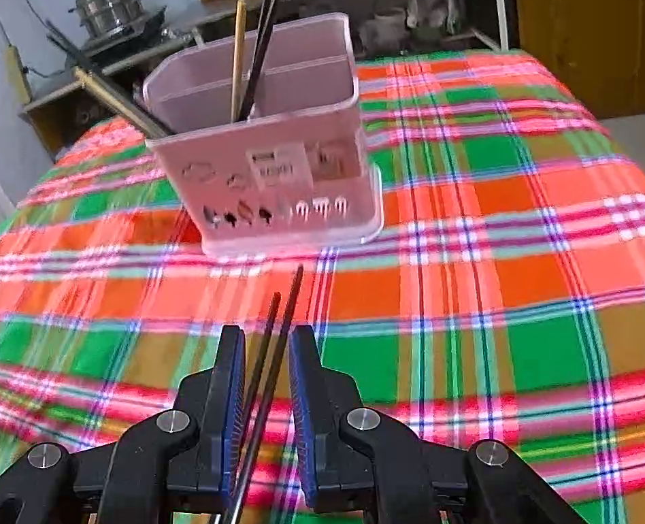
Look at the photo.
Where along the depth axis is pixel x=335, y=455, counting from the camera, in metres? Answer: Its depth is about 0.08 m.
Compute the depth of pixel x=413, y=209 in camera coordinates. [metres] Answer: 0.32 m from the camera.
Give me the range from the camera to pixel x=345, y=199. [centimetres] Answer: Maybe 29 cm.
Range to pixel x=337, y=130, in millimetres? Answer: Roughly 244 mm.
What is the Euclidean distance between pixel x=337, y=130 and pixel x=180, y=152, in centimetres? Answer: Roughly 10 cm.
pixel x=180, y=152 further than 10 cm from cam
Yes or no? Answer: yes
